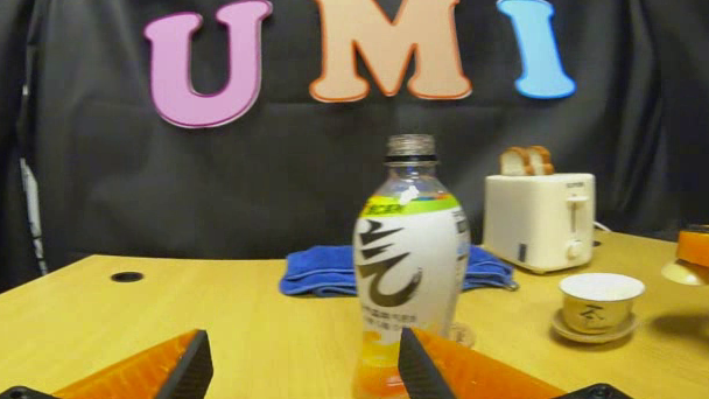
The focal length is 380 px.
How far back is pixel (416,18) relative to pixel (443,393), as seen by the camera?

By about 61.5 cm.

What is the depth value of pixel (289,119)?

That's 72.1 cm.

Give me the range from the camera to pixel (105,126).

It's about 64.4 cm away.

